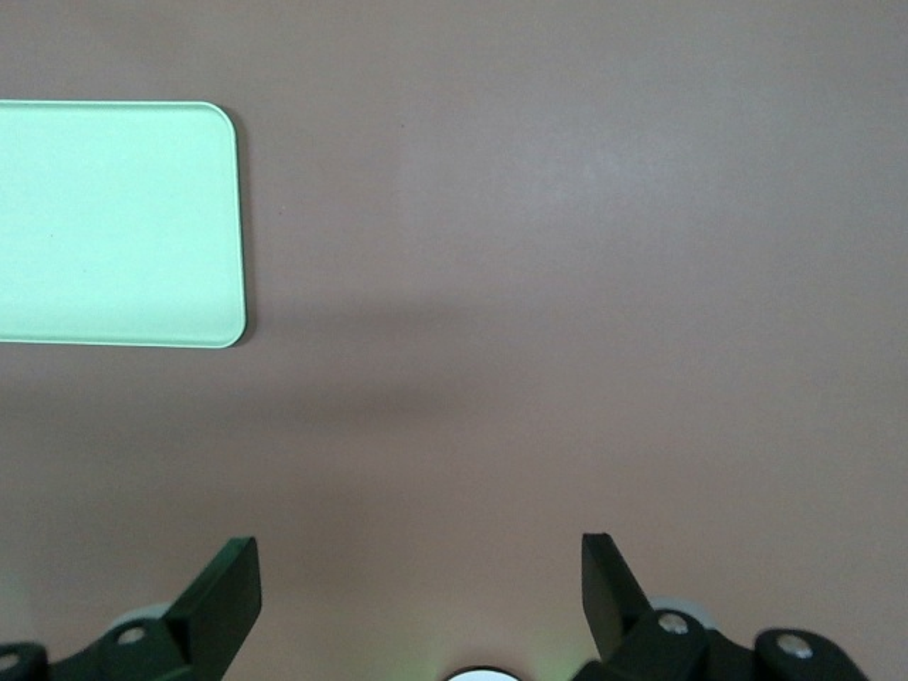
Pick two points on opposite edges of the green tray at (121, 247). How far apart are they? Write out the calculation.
Physical span ≈ 26.7 cm
Opposite edges: (122, 102), (122, 344)
Span in the image = 344 - 102 = 242 px
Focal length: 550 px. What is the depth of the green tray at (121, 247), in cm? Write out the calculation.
Depth = focal length · physical span / span in the image = 550 · 26.7 / 242 = 60.7 cm
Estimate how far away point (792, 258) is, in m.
0.575
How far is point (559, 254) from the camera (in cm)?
59.0
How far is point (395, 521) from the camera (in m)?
0.669
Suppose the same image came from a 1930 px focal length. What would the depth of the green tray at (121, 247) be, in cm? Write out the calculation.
Depth = focal length · physical span / span in the image = 1930 · 26.7 / 242 = 212.9 cm
